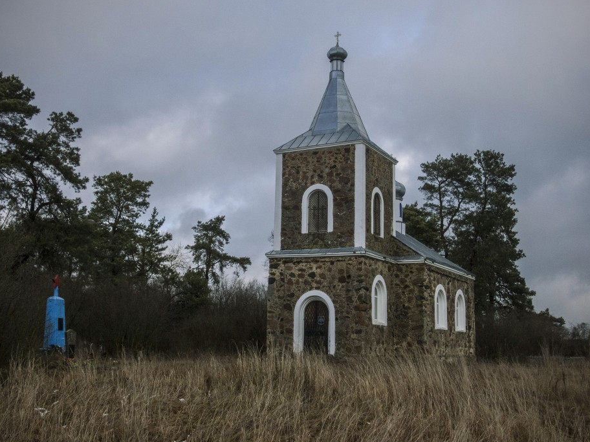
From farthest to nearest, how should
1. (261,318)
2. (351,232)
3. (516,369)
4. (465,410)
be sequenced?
(261,318) → (351,232) → (516,369) → (465,410)

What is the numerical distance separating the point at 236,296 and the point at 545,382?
26.7 metres

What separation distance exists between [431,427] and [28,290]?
861cm

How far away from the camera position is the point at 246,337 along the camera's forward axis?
28.6 m

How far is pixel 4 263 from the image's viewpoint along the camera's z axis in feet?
33.7

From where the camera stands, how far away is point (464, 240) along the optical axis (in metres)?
39.6

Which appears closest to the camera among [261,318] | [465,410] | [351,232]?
[465,410]

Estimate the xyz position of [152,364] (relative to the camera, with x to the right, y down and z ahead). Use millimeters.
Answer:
(-2665, 2690, 11942)

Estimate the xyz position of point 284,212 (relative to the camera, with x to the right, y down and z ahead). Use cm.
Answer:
(-33, -29, 2120)

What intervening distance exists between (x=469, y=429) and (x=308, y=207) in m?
12.9

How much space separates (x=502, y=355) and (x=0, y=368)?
21.7m

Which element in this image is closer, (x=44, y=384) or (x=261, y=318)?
(x=44, y=384)

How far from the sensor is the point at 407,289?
2167 centimetres

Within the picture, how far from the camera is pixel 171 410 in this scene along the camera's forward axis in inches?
359

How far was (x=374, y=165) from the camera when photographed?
2151 centimetres

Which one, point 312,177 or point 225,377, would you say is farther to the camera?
point 312,177

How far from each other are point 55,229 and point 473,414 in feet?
73.0

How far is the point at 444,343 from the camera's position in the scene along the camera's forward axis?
23132 millimetres

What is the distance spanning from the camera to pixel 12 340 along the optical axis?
10.7 m

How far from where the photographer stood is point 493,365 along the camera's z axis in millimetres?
14182

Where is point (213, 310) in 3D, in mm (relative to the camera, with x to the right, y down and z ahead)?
(-4372, 4790, 34169)

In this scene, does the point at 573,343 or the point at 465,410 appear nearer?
the point at 465,410

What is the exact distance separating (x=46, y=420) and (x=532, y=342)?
30619 mm
